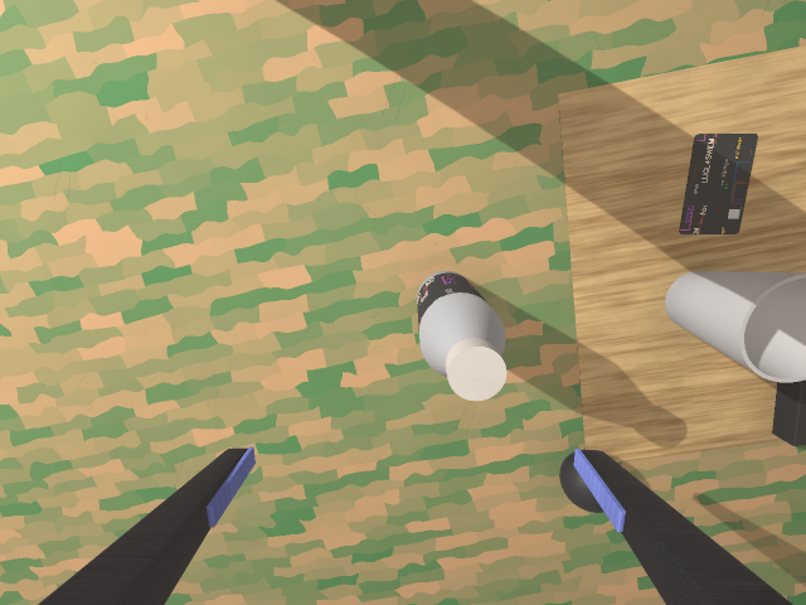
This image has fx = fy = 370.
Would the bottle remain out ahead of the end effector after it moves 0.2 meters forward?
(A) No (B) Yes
A
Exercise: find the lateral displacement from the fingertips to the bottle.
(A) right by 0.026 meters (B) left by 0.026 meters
A
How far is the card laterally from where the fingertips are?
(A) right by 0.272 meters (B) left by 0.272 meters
A
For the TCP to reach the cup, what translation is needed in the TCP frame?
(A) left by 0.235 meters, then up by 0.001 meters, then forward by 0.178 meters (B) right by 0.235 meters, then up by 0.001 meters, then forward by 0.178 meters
B
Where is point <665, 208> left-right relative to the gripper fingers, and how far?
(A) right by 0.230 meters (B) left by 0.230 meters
A
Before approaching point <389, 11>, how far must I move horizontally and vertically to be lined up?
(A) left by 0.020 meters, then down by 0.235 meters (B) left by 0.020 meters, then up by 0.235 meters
B
